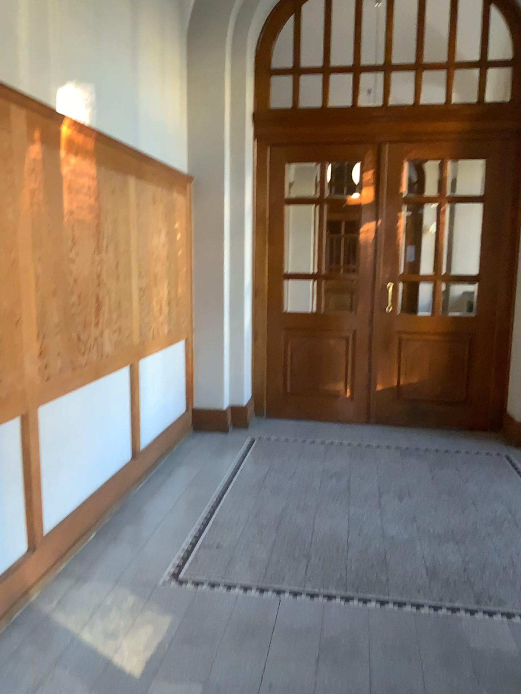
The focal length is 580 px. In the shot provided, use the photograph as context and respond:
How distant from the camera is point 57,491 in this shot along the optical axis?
9.58ft

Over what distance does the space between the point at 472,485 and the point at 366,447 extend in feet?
3.25

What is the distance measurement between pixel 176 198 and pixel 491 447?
3332mm

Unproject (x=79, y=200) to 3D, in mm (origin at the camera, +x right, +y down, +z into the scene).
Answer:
(-932, -716, 2982)

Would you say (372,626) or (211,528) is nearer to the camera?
(372,626)

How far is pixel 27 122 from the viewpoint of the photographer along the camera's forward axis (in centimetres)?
251

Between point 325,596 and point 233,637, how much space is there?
52 cm

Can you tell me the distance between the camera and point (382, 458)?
457cm

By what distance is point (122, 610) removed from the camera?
2.58 metres

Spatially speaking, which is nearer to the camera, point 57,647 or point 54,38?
point 57,647

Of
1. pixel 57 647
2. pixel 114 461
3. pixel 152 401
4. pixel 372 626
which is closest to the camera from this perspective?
pixel 57 647

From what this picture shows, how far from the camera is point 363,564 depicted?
3.00 meters

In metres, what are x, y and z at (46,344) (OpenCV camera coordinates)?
(-1.00, 0.02, 2.72)

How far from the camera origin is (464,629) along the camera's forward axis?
2490mm

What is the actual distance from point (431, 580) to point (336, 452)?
1870 millimetres

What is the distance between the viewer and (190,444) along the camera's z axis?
16.2ft

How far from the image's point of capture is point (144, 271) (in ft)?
13.1

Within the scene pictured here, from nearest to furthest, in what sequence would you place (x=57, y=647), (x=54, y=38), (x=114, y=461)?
(x=57, y=647) < (x=54, y=38) < (x=114, y=461)

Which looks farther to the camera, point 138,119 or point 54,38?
point 138,119

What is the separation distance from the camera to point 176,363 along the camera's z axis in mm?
4859

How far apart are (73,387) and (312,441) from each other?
8.23 feet

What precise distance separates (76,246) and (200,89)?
258 centimetres

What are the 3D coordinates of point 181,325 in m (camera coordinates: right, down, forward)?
(-0.66, -0.12, 4.94)
